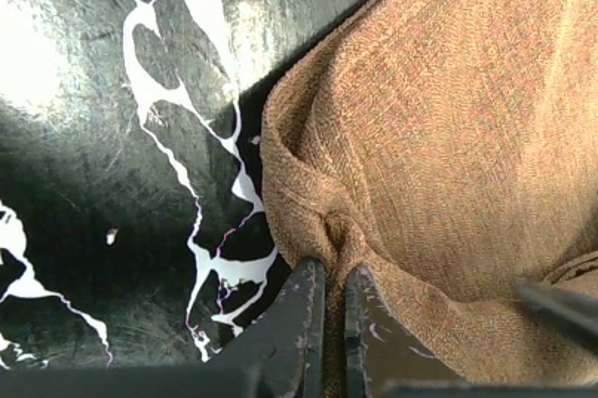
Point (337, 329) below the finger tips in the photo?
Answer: yes
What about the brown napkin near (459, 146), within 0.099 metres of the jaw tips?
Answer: yes
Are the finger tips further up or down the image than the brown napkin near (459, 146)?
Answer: down
